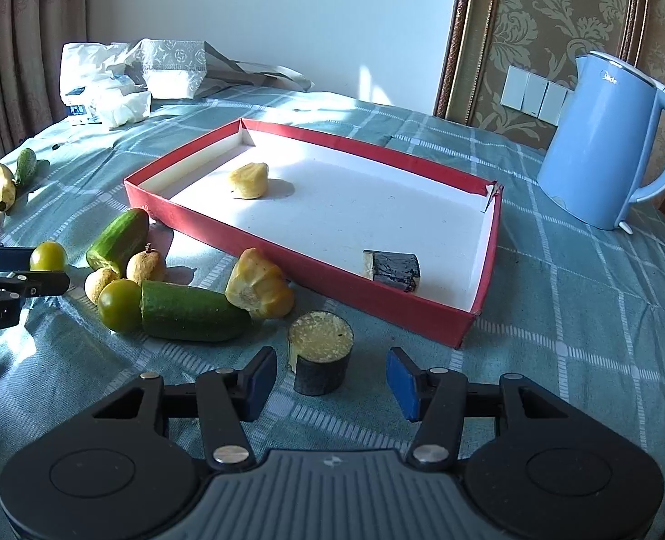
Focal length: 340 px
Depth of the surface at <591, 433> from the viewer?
Looks like 0.051 metres.
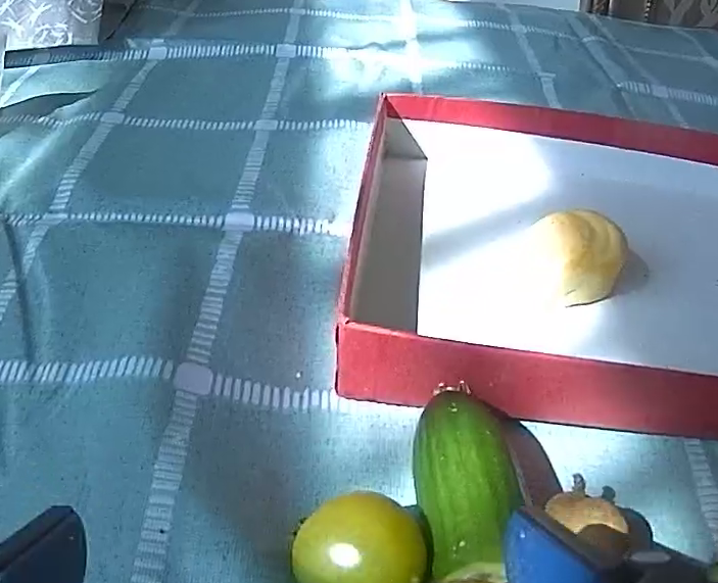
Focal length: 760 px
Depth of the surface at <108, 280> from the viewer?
Looks like 0.299 metres.
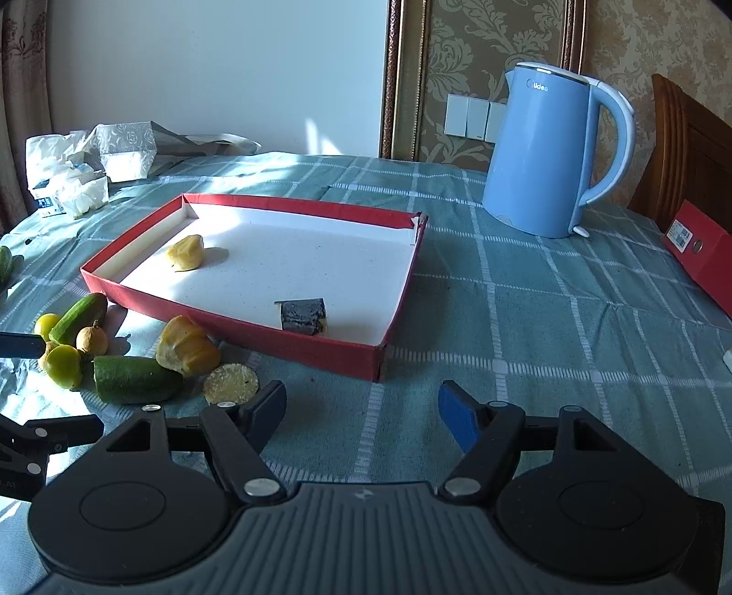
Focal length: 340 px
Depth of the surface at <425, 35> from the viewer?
Looks like 0.509 metres.
